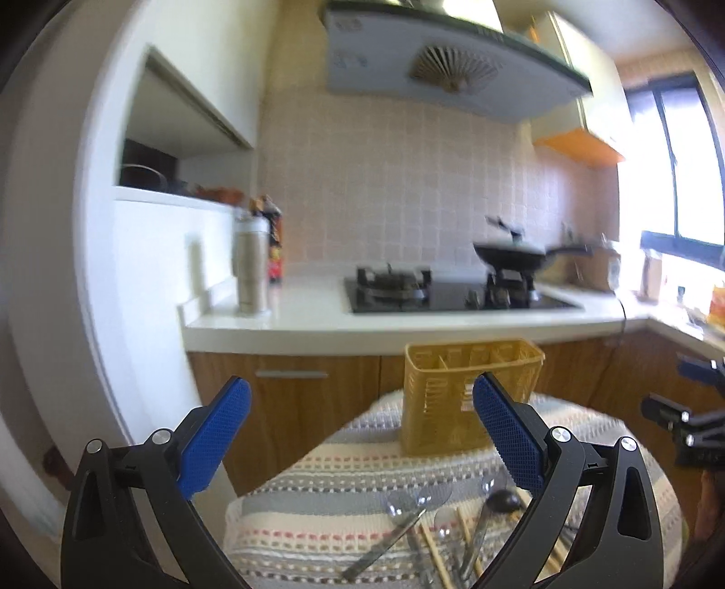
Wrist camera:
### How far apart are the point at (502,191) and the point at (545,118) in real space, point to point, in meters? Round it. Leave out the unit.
0.44

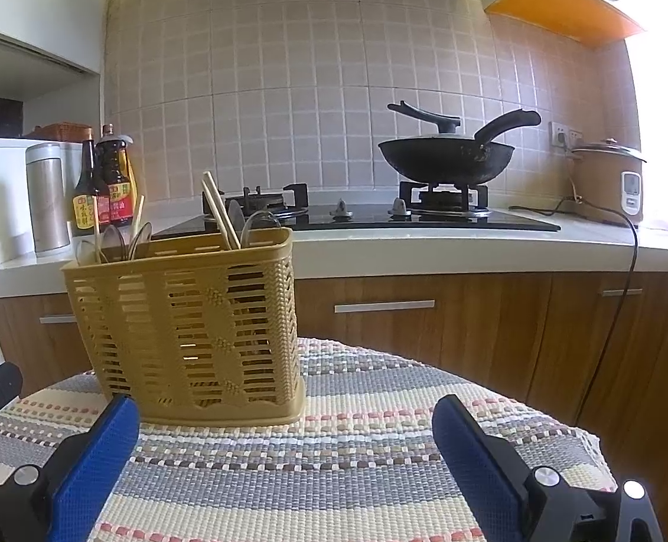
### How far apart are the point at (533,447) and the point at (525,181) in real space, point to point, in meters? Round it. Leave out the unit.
1.06

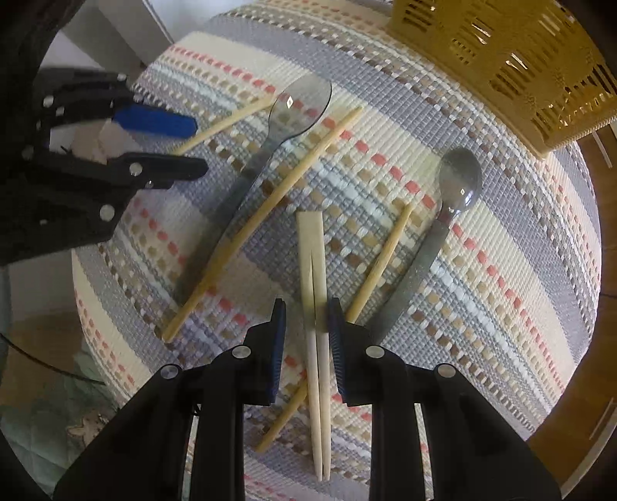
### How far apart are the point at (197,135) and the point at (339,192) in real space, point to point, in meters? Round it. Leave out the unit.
0.11

